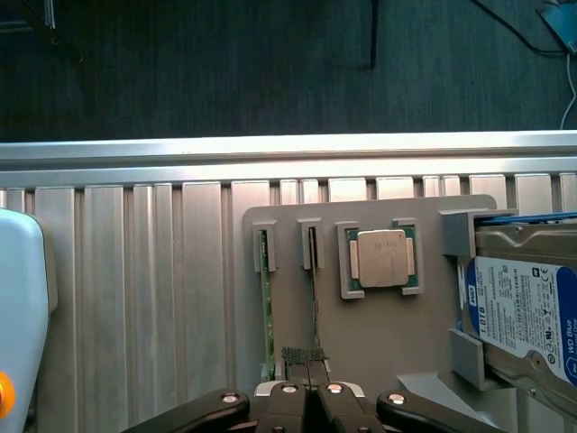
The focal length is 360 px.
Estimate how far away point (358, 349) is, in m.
0.281
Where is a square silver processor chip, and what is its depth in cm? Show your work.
Location: (383, 266)
Endpoints: (381, 230), (384, 285)
Size in pixels = √((384 - 381)² + (285 - 230)²) = 55 px
Actual size ≈ 4.3 cm
Depth = focal length × actual size / size in pixels = 360 × 4.3 / 55 = 28.1 cm
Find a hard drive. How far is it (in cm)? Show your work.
Location: (519, 308)
Endpoints: (519, 224), (519, 388)
Size in pixels = 388 - 224 = 164 px
Actual size ≈ 10.1 cm
Depth = focal length × actual size / size in pixels = 360 × 10.1 / 164 = 22.2 cm
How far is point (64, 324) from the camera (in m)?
0.282
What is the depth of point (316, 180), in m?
0.295
